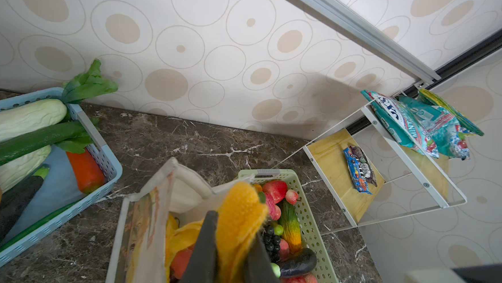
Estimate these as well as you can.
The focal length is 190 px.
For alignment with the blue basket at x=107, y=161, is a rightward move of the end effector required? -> no
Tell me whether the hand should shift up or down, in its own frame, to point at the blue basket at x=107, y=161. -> down
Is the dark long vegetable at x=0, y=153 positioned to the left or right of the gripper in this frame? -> left
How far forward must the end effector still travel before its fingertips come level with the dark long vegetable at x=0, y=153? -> around 17.1 centimetres
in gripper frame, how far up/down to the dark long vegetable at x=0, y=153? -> down: 8.9 centimetres
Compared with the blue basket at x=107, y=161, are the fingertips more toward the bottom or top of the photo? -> bottom
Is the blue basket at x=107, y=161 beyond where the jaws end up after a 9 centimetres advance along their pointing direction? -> yes
